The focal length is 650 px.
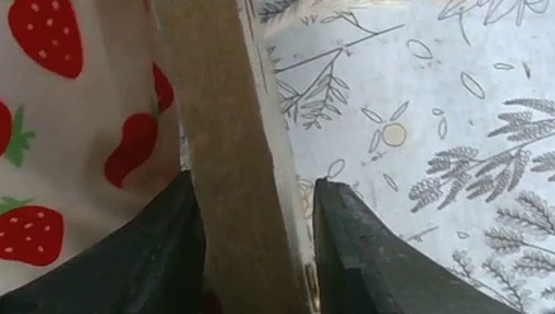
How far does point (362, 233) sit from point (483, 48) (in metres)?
0.159

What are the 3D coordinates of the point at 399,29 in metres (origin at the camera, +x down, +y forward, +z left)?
(-0.048, 0.240, -0.046)

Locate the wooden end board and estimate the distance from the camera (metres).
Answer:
[207,33], 0.095 metres

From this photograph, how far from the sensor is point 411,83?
0.244 m

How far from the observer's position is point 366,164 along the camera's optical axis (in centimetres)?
25.1

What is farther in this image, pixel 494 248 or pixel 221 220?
pixel 494 248

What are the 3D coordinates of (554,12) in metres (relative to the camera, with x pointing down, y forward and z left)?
(-0.054, 0.239, -0.104)

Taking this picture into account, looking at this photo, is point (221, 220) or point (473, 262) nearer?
point (221, 220)

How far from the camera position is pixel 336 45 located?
242mm

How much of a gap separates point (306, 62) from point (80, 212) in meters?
0.109

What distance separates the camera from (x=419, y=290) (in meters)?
0.083

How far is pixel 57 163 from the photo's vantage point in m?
0.165

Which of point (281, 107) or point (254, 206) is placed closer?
point (254, 206)

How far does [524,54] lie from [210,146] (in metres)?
0.180

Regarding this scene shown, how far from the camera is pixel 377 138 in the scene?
0.815 feet

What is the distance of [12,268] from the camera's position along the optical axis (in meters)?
0.171

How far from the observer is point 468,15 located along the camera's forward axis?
23.9 cm

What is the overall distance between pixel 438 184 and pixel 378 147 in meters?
0.028
